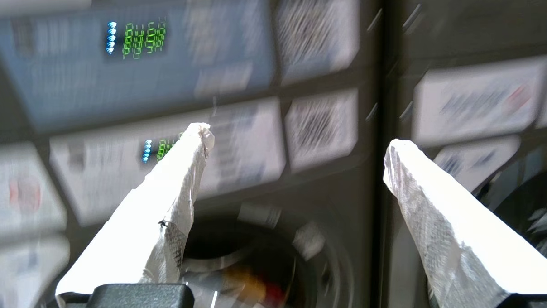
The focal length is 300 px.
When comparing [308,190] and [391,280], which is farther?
[391,280]

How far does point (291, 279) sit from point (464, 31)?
1.573ft

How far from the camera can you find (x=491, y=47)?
16.36 inches

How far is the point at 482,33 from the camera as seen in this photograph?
0.40m

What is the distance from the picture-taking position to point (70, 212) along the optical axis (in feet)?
1.20

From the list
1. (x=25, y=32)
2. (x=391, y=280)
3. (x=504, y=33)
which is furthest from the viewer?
(x=391, y=280)

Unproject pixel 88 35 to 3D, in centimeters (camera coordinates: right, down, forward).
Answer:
(-19.0, -12.1, 29.9)

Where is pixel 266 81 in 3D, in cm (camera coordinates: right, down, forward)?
(-0.9, -9.1, 37.0)

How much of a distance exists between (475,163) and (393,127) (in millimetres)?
163

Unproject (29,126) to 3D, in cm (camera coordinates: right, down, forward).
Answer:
(-26.5, -3.0, 31.5)

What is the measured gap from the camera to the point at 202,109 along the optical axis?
0.36 meters

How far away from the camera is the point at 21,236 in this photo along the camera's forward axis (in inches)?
14.22

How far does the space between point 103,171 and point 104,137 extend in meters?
0.04

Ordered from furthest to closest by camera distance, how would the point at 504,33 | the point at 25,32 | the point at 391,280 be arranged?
the point at 391,280 → the point at 504,33 → the point at 25,32

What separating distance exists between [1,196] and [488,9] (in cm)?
64.8

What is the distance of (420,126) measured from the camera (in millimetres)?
459

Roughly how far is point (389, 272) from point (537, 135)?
37.8cm

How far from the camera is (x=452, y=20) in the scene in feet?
1.28

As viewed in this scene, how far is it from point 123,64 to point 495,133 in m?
0.56

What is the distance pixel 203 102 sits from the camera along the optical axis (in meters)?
0.36

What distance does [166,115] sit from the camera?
351mm

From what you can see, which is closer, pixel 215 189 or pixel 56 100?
pixel 56 100

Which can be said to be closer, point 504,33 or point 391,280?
point 504,33
